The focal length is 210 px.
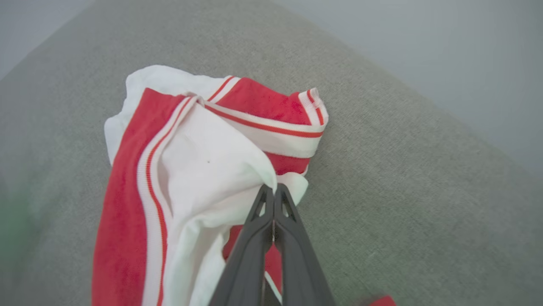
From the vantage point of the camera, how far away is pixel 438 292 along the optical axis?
0.148 m

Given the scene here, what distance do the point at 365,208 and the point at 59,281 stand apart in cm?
26.9

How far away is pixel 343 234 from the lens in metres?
0.166

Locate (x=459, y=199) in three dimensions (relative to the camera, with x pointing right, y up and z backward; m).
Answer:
(0.162, -0.040, -0.175)

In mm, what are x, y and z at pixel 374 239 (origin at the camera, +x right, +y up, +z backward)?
(82, -68, -163)

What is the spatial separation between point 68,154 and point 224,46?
20.8 centimetres

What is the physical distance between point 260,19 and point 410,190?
26.7 cm

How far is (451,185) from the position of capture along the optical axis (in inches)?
7.09

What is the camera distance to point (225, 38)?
263 mm

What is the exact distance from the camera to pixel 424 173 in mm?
185

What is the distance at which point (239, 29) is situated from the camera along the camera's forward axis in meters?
0.269

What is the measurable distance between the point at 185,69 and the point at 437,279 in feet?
1.010

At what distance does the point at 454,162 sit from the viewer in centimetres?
18.8

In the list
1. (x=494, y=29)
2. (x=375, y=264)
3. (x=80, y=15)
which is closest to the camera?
(x=375, y=264)

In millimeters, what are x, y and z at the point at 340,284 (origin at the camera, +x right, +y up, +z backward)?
(51, -97, -153)

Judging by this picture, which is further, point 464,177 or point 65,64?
point 65,64

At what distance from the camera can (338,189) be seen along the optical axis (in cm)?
18.0

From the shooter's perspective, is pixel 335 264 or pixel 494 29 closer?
pixel 335 264

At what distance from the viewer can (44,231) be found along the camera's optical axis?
18.8 cm

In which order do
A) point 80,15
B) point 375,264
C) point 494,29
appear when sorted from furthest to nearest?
point 80,15, point 494,29, point 375,264

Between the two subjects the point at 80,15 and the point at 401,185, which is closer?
the point at 401,185

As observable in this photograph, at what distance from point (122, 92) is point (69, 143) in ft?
0.253

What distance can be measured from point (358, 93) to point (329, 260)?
0.163m
